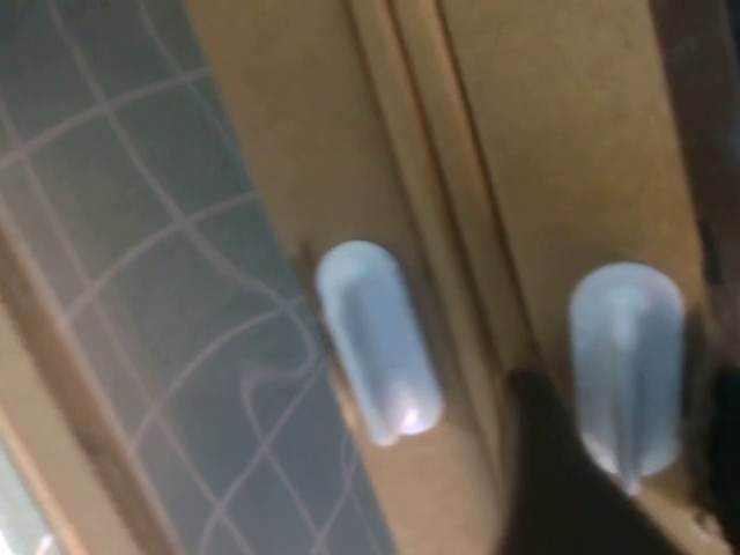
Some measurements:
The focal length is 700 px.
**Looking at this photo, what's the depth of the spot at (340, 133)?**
Around 4.4 inches.

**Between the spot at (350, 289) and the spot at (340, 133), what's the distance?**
Around 1.0 inches.

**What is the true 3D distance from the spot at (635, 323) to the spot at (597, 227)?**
Around 0.6 inches.

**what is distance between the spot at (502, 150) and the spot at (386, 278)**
Around 1.1 inches.

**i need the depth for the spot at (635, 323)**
Around 4.0 inches.

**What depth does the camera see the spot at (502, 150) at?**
Around 4.1 inches.

